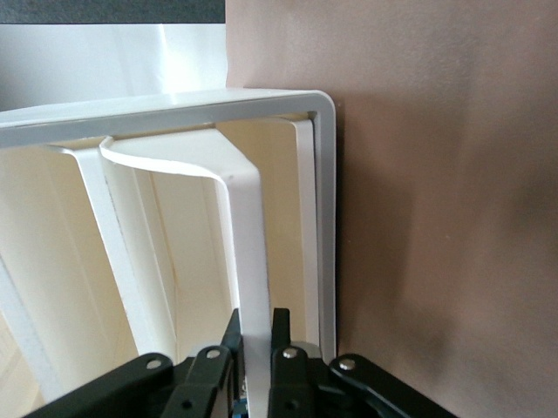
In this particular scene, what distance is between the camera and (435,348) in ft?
0.571

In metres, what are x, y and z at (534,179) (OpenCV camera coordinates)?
(0.084, -0.011, 0.111)

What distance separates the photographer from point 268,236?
11.90 inches

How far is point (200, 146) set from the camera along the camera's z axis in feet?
0.542

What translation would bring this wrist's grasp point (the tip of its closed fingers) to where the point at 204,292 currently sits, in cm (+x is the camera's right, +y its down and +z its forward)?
(-9.1, 4.2, 27.6)

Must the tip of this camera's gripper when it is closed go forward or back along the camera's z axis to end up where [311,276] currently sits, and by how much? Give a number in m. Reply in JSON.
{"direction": "forward", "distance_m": 0.109}

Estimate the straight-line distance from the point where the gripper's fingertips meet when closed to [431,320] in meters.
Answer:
0.088

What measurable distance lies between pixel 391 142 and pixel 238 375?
5.44 inches

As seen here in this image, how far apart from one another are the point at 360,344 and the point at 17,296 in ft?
0.792

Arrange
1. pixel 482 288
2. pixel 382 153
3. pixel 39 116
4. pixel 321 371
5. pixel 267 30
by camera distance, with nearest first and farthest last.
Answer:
pixel 321 371 < pixel 482 288 < pixel 382 153 < pixel 39 116 < pixel 267 30

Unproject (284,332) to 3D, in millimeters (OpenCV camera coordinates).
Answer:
(1, 49, 138)

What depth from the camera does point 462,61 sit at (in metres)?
0.132

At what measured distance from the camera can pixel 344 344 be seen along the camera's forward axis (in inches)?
11.44

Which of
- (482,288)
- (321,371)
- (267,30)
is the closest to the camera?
(321,371)

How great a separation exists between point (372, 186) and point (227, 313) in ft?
0.967

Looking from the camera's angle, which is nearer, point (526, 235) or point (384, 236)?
point (526, 235)

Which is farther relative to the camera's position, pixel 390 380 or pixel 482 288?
pixel 482 288

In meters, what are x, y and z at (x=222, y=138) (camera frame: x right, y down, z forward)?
(-0.031, -0.039, 0.180)

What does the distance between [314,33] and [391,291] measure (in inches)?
7.68

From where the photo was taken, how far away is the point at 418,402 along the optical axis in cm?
9.4

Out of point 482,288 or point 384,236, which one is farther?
point 384,236

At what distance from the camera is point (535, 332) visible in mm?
119

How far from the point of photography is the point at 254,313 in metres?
0.134

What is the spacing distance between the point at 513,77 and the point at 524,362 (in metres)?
0.103

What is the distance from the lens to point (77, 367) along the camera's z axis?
10.69 inches

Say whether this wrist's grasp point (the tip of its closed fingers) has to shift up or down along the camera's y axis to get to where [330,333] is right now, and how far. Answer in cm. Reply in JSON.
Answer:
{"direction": "down", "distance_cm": 4.3}

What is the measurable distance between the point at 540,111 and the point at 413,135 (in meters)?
0.062
